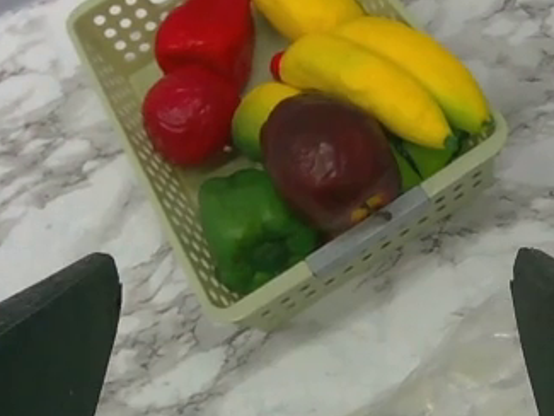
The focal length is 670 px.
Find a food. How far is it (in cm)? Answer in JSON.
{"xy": [311, 118], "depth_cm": 37.0}
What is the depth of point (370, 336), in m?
0.443
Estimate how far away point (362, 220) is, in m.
0.380
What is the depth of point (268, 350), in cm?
45.4
